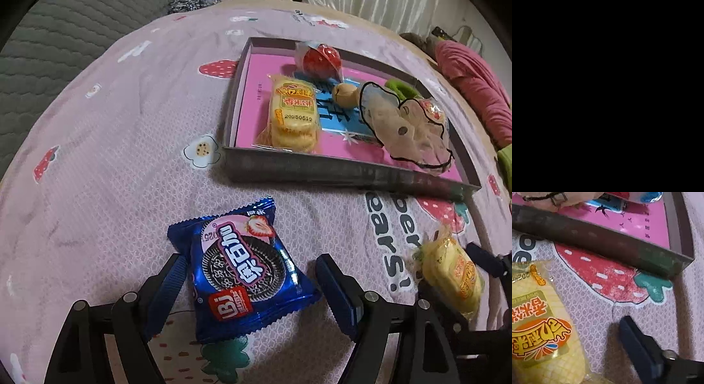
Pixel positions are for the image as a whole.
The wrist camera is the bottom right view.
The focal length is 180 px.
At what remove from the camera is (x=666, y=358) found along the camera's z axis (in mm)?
79

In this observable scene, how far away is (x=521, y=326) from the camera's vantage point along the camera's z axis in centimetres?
8.7

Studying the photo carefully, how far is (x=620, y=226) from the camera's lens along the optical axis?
0.589 ft

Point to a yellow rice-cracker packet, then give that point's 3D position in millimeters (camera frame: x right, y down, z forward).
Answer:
(539, 334), at (-35, 25, 87)

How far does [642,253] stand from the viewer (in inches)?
6.05

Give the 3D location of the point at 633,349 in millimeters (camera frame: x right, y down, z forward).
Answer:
(16, 35, 100)

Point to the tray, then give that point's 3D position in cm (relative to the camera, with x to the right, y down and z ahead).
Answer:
(560, 229), at (-3.9, -4.9, 14.2)

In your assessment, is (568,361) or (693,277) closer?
(568,361)

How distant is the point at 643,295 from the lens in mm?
156

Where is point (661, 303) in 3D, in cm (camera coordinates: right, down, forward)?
(4.9, 1.4, 15.8)

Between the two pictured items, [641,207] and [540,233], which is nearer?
[540,233]

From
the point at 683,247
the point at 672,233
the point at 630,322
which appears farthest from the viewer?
the point at 672,233

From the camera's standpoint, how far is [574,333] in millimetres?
94

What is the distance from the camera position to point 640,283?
161 mm

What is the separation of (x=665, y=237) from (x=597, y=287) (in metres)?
0.107

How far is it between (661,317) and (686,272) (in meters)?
0.060

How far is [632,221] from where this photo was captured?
0.188 m

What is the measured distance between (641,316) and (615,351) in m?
0.038

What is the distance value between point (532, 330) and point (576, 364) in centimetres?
2.9
